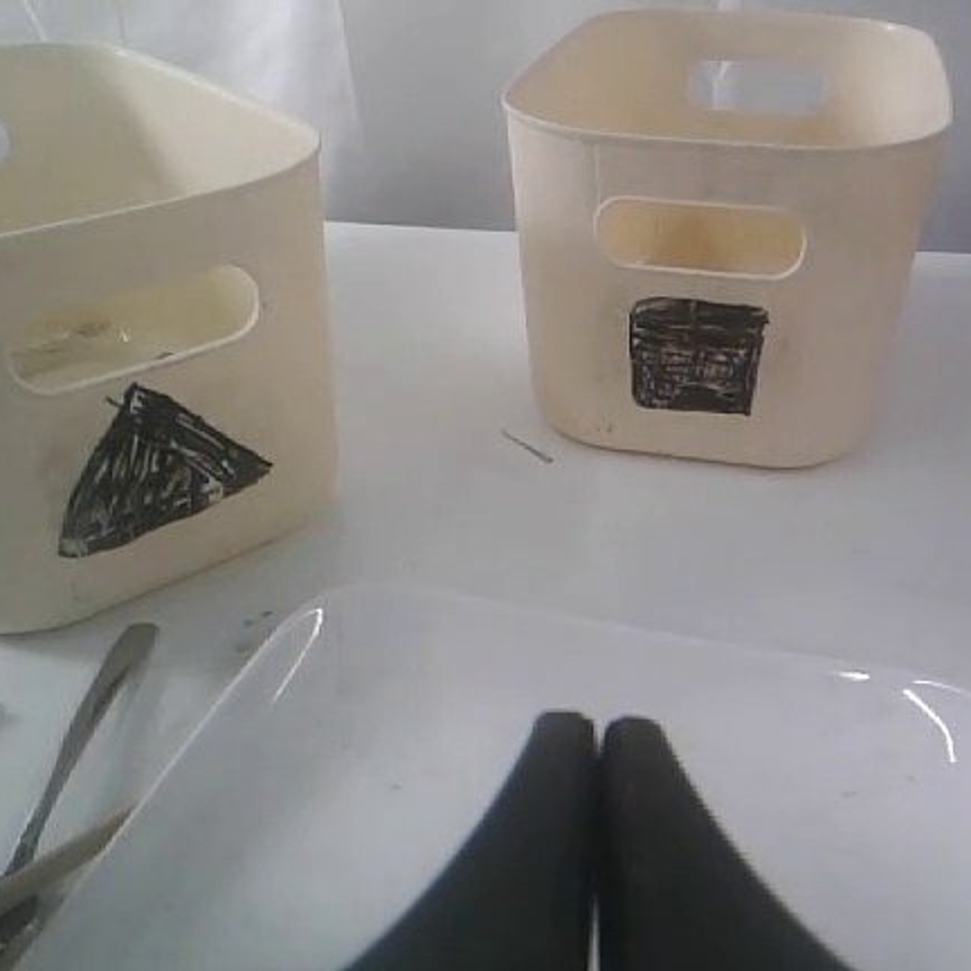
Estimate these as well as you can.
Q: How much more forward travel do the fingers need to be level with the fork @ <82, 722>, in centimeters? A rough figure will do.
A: 23 centimeters
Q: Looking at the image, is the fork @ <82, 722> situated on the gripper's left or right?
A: Left
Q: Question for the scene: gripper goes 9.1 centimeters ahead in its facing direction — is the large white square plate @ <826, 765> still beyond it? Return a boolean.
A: True
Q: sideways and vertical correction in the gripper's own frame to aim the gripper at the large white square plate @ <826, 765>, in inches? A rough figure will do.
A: Right by 3 inches, then down by 6 inches
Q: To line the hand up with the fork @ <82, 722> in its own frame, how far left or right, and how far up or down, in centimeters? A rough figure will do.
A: Left by 17 centimeters, then down by 14 centimeters
